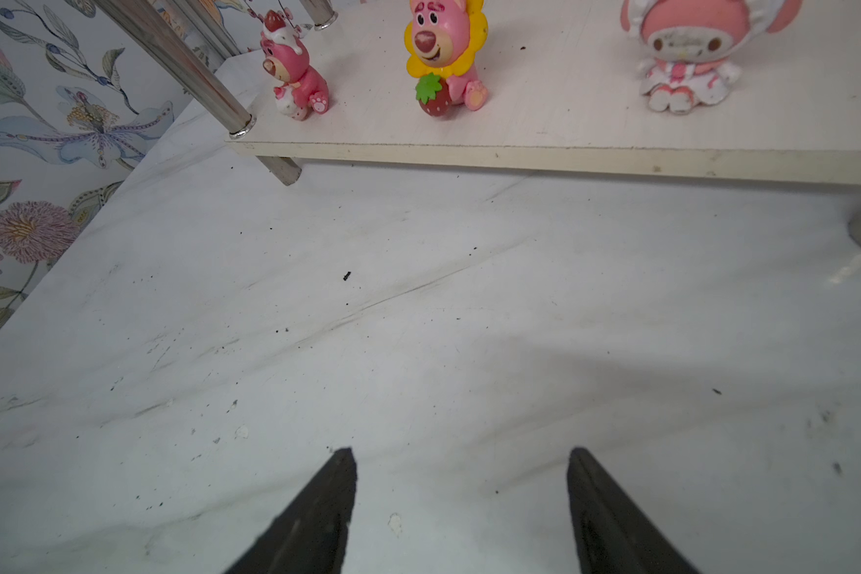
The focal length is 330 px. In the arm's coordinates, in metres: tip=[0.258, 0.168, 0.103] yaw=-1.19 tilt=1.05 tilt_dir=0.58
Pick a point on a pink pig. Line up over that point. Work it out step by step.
Pink pig: at (301, 94)
Going straight down, the gripper lands at: (515, 476)
Gap right in the picture ≈ -0.130 m
Gap up in the picture ≈ 0.250 m
Picture right, in the arm's axes = (cos(yaw), sin(yaw)) = (cos(-1.19), sin(-1.19)) = (0.372, -0.928)
Picture up, in the arm's axes = (-sin(yaw), cos(yaw)) = (0.928, 0.372)
Move = gap right · picture right + gap up · picture up = -0.130 · (0.372, -0.928) + 0.250 · (0.928, 0.372) = (0.184, 0.214) m
Target = tip + move = (0.258, 0.168) + (0.184, 0.214) = (0.442, 0.382) m
Distance to move = √(0.184² + 0.214²) = 0.282 m
Lined up before moving (within 0.02 m)? 0.282 ≥ 0.02, so no
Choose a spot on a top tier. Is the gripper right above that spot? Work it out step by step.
Top tier: at (830, 111)
Going straight down, the gripper lands at: (515, 476)
Gap right in the picture ≈ 0.152 m
Gap up in the picture ≈ 0.113 m
Picture right, in the arm's axes = (cos(yaw), sin(yaw)) = (cos(-1.19), sin(-1.19)) = (0.372, -0.928)
Picture up, in the arm's axes = (-sin(yaw), cos(yaw)) = (0.928, 0.372)
Move = gap right · picture right + gap up · picture up = 0.152 · (0.372, -0.928) + 0.113 · (0.928, 0.372) = (0.161, -0.099) m
Target = tip + move = (0.258, 0.168) + (0.161, -0.099) = (0.419, 0.069) m
Distance to move = √(0.161² + (-0.099)²) = 0.189 m
Lined up (within 0.02 m)? 0.189 ≥ 0.02, so no
